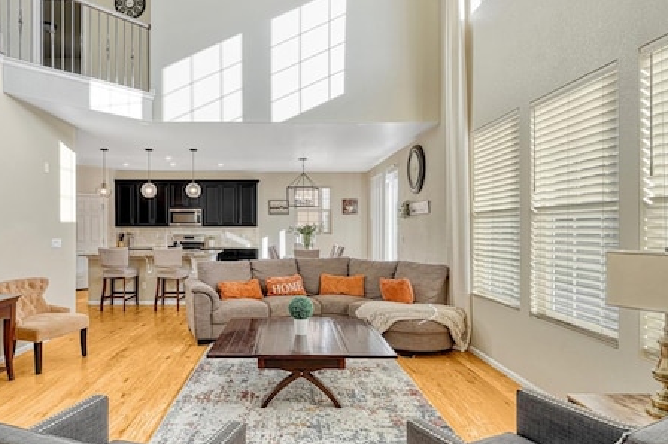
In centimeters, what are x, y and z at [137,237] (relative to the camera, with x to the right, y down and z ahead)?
(-448, 36, 913)

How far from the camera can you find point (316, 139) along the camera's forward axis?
6.28 m

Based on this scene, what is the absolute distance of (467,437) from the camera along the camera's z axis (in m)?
2.64

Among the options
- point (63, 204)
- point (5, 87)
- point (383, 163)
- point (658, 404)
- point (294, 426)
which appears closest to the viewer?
point (658, 404)

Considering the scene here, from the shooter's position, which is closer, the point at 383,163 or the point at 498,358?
the point at 498,358

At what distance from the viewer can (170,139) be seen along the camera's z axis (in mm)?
6077

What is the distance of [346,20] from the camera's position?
17.9ft

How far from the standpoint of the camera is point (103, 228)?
9028 millimetres

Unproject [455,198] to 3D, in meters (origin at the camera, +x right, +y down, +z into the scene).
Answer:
(1.33, -0.25, 4.91)

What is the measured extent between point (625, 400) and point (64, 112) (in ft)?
18.4

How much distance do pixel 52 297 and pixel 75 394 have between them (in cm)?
218

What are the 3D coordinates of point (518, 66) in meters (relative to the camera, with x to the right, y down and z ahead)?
(1.56, -1.33, 3.90)

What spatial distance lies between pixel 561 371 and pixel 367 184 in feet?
23.6

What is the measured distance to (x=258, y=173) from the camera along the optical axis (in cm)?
968

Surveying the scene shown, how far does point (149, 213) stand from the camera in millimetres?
9183

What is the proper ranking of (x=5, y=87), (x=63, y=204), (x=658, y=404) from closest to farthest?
(x=658, y=404)
(x=5, y=87)
(x=63, y=204)

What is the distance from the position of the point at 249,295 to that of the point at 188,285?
780 millimetres

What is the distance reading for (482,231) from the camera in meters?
4.55

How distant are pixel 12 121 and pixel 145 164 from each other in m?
4.38

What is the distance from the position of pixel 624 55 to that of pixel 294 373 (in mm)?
2925

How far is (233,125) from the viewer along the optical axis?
540 cm

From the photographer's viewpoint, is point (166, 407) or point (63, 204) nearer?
point (166, 407)

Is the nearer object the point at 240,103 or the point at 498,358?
the point at 498,358
